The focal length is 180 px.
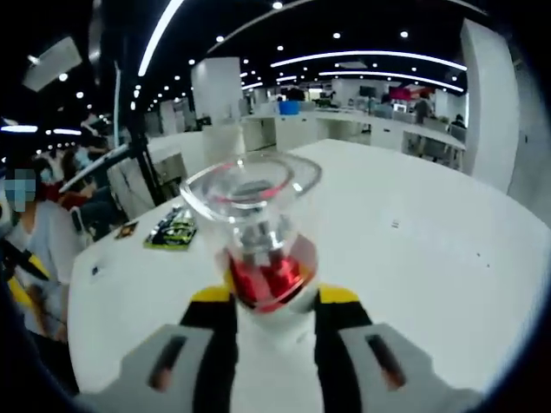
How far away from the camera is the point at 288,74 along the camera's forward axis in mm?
5077

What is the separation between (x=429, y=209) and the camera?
29.7cm

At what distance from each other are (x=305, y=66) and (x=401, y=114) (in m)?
4.280

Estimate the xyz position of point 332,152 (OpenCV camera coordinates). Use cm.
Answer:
(22.6, -21.4, 67.2)

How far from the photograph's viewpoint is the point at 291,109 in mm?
2643

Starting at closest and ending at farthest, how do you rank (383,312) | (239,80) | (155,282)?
(383,312) < (155,282) < (239,80)

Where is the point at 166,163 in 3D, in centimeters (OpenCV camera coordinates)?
(-116.4, -45.4, 164.8)

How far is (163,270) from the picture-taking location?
0.236 meters

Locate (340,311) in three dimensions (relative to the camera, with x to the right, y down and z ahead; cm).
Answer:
(3.0, 4.9, 7.1)

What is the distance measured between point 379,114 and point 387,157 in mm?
3232

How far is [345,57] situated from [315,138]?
13.357ft

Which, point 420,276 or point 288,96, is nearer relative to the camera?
point 420,276

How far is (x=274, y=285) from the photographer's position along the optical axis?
65 millimetres

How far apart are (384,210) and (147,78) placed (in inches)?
221.09

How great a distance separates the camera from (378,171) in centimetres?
48.5

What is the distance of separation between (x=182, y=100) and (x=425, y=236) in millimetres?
5786

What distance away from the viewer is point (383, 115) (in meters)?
2.763

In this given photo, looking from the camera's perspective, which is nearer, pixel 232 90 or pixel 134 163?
pixel 134 163

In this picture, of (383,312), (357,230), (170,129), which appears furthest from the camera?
(170,129)

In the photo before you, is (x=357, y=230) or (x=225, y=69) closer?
(x=357, y=230)

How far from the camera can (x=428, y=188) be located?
37.2cm

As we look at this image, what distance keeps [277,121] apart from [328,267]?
2880 mm

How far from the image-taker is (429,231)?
9.60 inches
